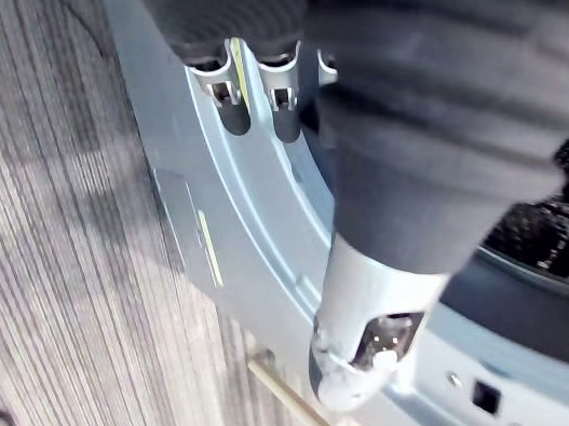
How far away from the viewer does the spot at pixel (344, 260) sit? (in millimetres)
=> The spot at pixel (344, 260) sits about 78 mm away.
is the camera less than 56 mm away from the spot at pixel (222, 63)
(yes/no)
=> No.
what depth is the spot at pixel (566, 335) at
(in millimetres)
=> Close to 153 mm.
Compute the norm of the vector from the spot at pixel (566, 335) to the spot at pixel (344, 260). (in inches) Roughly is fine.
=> Roughly 6 in.
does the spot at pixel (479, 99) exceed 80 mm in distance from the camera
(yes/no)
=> No.
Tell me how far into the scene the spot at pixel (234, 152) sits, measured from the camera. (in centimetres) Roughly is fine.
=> Estimated at 22 cm.
